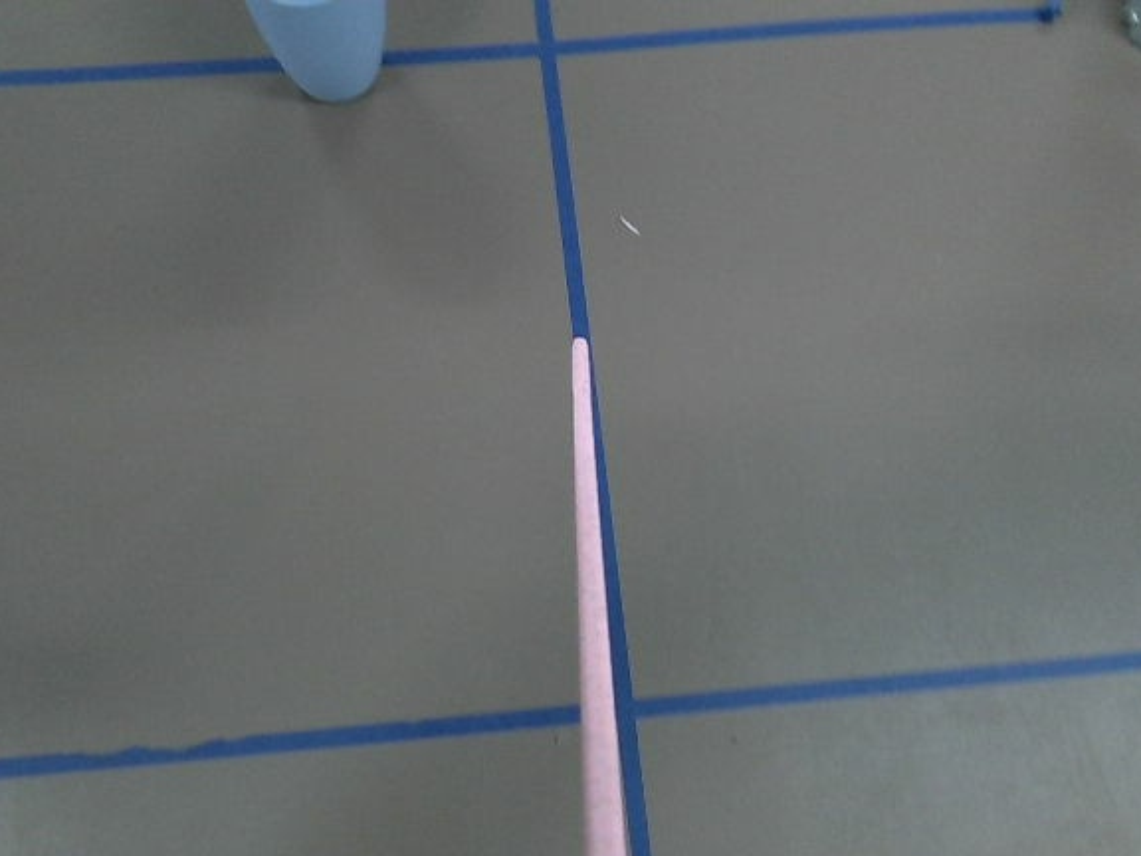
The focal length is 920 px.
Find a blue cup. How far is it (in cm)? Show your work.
Location: (325, 40)
Endpoints: (272, 50), (383, 50)
Apparent size = 383 - 272 = 111 px
Physical size ≈ 6.1 cm
Distance = focal length * physical size / apparent size = 920 * 6.1 / 111 = 50.6 cm
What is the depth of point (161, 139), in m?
0.540
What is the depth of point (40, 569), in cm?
48.9
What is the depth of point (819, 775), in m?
0.487
